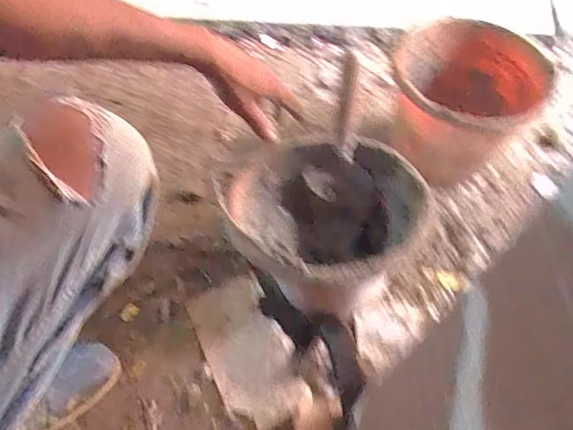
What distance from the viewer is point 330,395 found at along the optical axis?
23.24 inches

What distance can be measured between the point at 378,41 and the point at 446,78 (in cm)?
23.8

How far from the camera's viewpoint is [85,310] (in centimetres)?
46.3

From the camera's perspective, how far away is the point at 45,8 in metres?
0.447

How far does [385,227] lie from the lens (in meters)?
0.676

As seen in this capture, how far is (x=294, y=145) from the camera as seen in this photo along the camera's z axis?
66.2 centimetres

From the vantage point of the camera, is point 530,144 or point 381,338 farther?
point 530,144

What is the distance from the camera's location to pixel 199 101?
1.037 meters

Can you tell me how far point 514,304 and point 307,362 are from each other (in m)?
0.375

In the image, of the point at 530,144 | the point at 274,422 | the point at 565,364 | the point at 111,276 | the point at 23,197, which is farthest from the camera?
the point at 530,144

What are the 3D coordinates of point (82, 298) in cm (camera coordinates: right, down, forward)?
(-18.5, 7.6, 45.5)

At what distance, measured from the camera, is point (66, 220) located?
0.386 m

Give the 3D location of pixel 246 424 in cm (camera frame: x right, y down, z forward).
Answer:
(-4.7, 25.0, 58.1)

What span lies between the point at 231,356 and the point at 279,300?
10.3 cm

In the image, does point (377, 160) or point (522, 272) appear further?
point (377, 160)

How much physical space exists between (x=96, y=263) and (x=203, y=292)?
29.3 centimetres

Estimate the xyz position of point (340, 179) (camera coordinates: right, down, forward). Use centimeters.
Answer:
(7.5, -5.0, 66.9)

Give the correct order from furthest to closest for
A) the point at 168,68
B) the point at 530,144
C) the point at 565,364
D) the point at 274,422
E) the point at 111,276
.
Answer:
the point at 168,68 > the point at 530,144 > the point at 274,422 > the point at 111,276 > the point at 565,364

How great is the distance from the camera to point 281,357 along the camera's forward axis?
61.0 centimetres

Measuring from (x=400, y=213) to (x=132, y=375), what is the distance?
412mm

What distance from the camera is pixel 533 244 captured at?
281mm

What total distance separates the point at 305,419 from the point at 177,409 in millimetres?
161

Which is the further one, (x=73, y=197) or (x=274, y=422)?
(x=274, y=422)
